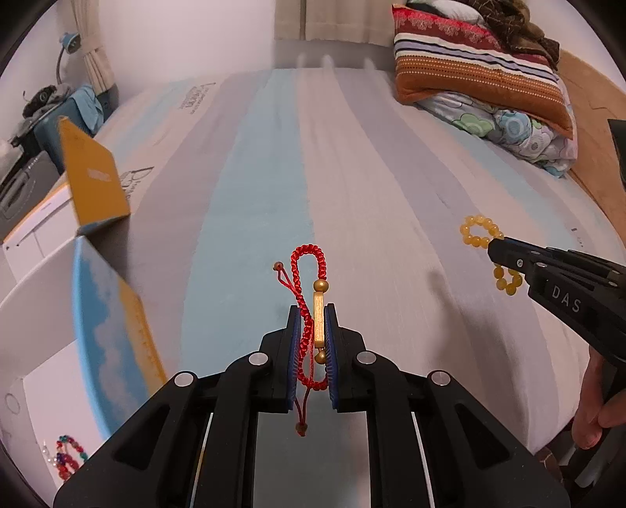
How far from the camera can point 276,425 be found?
0.541ft

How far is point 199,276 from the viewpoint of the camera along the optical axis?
246 millimetres

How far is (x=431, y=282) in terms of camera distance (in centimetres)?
25.0

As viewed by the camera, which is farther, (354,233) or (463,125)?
(463,125)

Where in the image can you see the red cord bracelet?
(307, 274)

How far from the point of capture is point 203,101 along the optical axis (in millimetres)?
621

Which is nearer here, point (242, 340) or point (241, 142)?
point (242, 340)

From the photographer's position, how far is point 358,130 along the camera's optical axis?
48.8 cm

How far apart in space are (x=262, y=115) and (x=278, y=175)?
0.951 feet

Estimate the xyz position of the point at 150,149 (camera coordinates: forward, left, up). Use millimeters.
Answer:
(457, 403, 270)

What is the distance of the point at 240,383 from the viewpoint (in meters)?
0.062

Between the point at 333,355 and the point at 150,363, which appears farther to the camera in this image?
the point at 150,363

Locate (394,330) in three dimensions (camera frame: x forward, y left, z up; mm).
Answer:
(217, -80, -72)

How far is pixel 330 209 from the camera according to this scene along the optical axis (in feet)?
1.033

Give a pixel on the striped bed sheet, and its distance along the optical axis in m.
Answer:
(250, 188), 0.344 m

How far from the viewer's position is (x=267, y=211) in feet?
1.021

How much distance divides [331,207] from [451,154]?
37.9cm

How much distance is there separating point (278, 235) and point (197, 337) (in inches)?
5.84

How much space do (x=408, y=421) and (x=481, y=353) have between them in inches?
9.00
